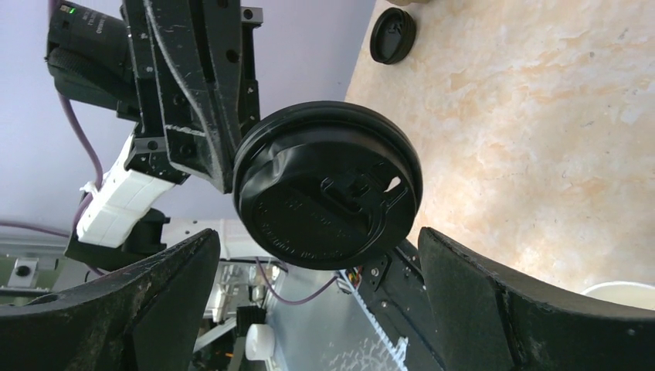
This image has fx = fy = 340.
depth reading for pixel (534, 320) (cm): 7
farthest of pixel (69, 190) and pixel (72, 305): pixel (69, 190)
pixel (191, 271) camera range (cm): 11
camera-to-pixel (106, 139) distance (cm): 68
